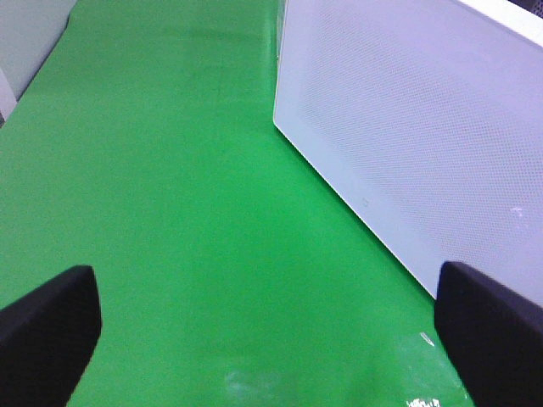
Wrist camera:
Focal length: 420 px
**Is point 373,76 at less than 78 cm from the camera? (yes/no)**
yes

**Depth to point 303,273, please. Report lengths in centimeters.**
40.9 cm

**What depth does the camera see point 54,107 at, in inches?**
22.0 in

